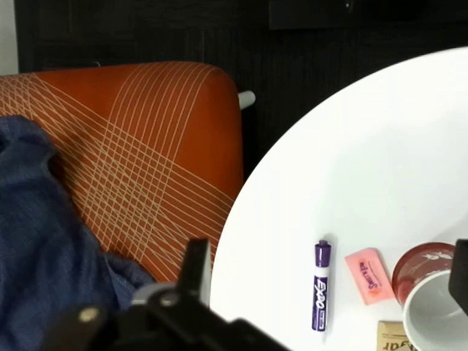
object width the pink packet = 3.6 cm
the pink packet span = 6.3 cm
the pink packet distance from viewpoint = 50.1 cm
